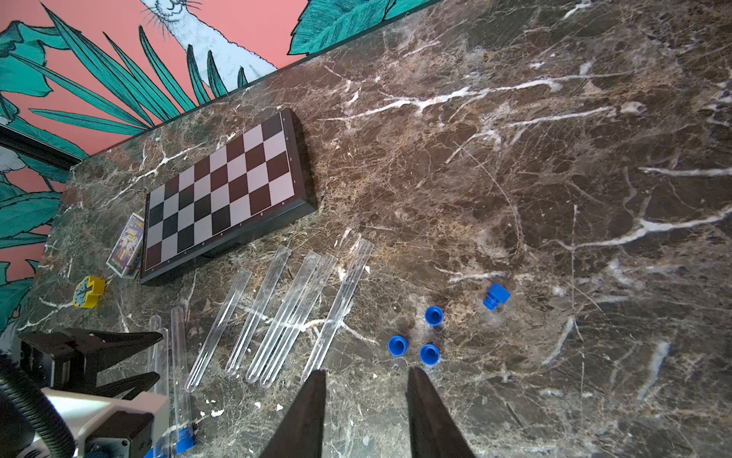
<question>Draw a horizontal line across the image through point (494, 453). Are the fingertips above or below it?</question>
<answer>above</answer>
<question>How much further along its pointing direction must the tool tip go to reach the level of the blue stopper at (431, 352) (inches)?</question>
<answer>3.8</answer>
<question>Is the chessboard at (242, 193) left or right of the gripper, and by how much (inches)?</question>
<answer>left: 6.3</answer>
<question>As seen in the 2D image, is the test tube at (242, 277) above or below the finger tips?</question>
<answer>above</answer>
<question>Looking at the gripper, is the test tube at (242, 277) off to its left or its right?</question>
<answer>left</answer>
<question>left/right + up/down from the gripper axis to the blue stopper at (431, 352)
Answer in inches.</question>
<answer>right: 2.3 and down: 3.9</answer>
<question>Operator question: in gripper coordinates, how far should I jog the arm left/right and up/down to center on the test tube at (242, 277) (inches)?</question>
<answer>left: 6.3 and down: 4.3</answer>
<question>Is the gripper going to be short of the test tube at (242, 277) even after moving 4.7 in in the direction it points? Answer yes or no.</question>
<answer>yes</answer>
